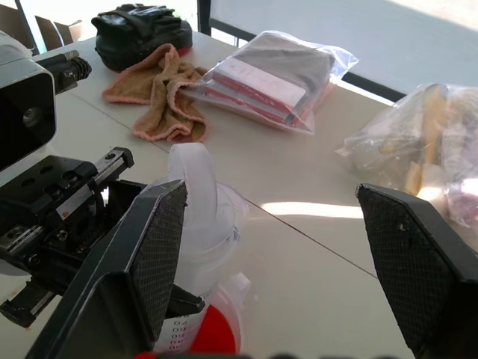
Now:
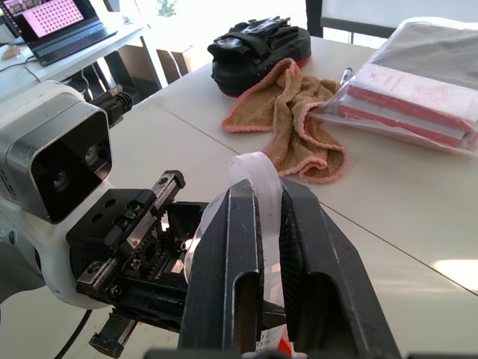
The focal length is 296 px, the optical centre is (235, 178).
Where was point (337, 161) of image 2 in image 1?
[200, 131]
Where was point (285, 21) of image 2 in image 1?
[170, 11]
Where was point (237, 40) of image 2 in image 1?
[122, 19]
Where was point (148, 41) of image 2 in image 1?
[25, 6]
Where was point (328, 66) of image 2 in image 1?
[205, 57]
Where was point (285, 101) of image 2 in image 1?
[162, 79]
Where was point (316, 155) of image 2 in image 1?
[182, 123]
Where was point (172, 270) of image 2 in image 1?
hidden
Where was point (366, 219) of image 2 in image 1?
[215, 172]
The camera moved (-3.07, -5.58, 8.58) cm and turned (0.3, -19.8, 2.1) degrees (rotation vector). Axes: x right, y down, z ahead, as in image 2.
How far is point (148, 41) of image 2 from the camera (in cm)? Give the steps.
Same point in image 1: (25, 6)
Lens distortion: small
With the camera's turn undone = (25, 6) rotated by (-0.3, 19.8, -2.1) degrees = (148, 40)
Shift in y = 40 - 41 = -1 px, too small to triangulate
Depth ≈ 141.5 cm
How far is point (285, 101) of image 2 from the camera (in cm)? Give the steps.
Same point in image 1: (162, 79)
Lens distortion: small
With the camera's turn undone = (162, 79) rotated by (-0.3, 19.8, -2.1) degrees = (262, 84)
Shift in x = 262 - 285 = -23 px
Pixels from centre = 262 - 235 = 27 px
Depth = (focal length · move right - pixels from centre · move ahead) / shift = (296 · (-3.07) - 27 · 8.58) / (-23) = (-908.72 - 231.66) / (-23) = -1140.38 / (-23) = 49.6 cm
